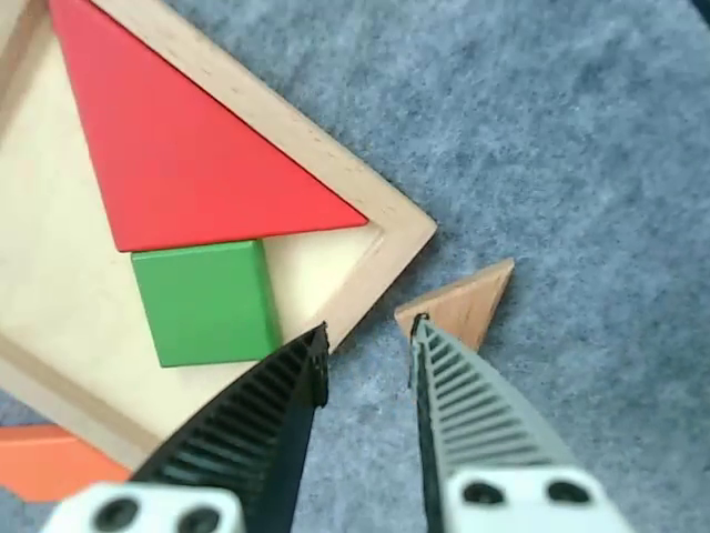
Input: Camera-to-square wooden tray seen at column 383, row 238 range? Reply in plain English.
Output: The square wooden tray seen at column 383, row 238 sits about 13 cm away.
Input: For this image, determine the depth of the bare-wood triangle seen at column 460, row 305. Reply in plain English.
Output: It's roughly 13 cm from the lens.
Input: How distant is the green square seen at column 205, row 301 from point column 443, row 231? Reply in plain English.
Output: The distance is about 7 cm.
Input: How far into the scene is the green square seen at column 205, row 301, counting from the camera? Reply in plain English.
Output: The depth is 14 cm.
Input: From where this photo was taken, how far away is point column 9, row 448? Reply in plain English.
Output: 16 cm, roughly.
